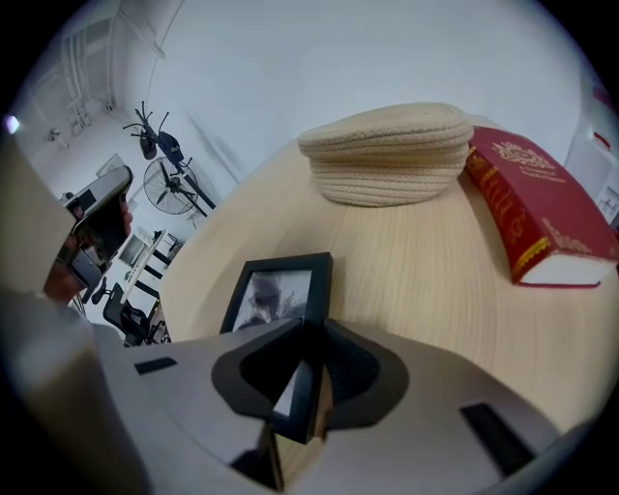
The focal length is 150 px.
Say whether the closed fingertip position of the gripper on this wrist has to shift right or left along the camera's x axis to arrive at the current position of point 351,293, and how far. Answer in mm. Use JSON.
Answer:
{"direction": "right", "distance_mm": 41}

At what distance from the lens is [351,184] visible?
0.166 meters

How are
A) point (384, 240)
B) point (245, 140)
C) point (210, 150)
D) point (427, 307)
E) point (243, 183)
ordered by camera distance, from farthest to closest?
point (210, 150), point (245, 140), point (243, 183), point (384, 240), point (427, 307)

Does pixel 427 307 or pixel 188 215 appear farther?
pixel 188 215

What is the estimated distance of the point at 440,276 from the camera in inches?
3.83

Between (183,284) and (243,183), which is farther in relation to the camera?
(243,183)

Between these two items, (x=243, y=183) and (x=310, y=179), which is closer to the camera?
(x=310, y=179)

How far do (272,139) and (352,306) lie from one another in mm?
1079

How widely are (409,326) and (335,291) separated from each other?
0.068 metres

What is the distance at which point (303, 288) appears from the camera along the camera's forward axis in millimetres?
127

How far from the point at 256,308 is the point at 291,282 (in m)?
0.044

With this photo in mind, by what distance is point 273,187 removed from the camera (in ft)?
1.140

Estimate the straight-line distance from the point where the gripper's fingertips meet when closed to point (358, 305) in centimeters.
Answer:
4.6

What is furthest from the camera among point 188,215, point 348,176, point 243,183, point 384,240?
point 188,215

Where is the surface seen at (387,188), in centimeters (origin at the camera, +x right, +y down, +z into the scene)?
(8.3, -6.7, 14.5)

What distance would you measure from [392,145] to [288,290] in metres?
0.163

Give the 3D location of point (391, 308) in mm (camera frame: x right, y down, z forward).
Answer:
(61, 48, 102)

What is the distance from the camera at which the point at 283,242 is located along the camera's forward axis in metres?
0.198

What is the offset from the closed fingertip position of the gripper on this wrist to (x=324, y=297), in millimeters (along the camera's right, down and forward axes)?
(17, -12, 11)

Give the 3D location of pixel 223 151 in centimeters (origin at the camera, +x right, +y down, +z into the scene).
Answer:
(-77.5, -84.4, 101.6)

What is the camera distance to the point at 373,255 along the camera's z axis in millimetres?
135

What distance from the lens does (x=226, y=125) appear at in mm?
788

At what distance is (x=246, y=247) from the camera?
23.0cm

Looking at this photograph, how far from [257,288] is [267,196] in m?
0.248

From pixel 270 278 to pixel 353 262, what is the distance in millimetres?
85

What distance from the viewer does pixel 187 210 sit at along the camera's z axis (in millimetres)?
1585

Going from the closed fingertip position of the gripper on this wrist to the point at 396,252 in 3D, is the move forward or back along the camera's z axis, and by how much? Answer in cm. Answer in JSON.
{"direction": "forward", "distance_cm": 2.0}
